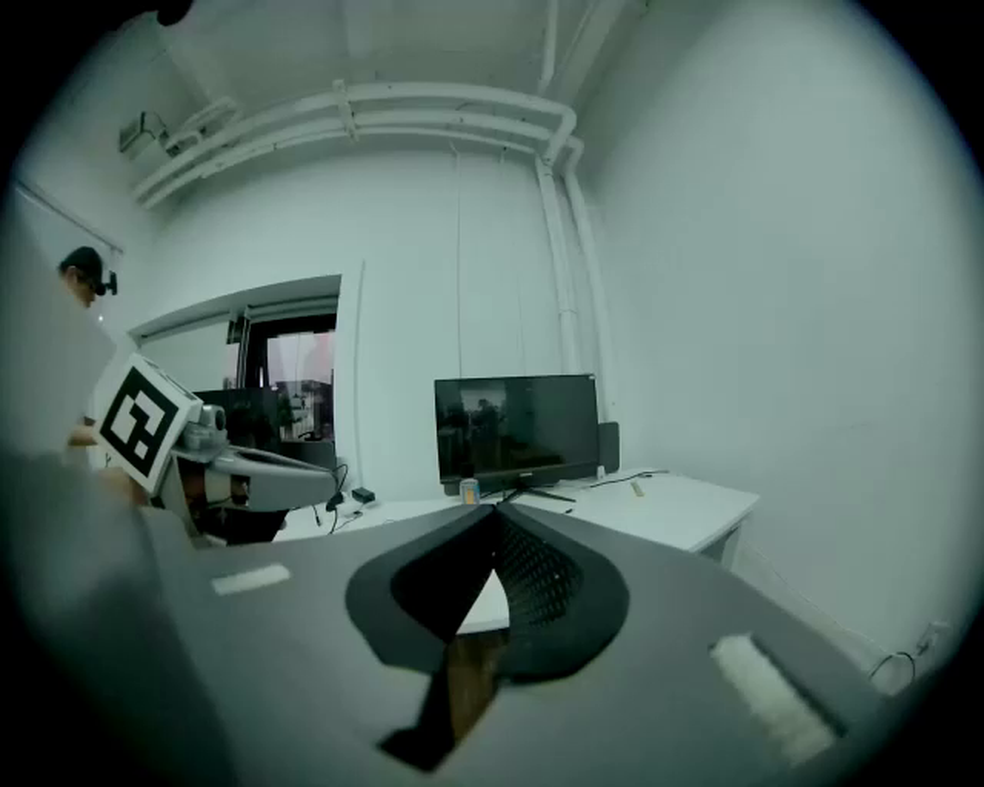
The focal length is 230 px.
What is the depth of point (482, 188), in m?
1.130
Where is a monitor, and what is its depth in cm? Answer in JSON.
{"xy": [515, 431], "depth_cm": 80.5}
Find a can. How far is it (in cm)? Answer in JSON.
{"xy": [471, 489], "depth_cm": 61.4}
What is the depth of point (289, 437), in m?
1.055
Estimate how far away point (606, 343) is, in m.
1.080
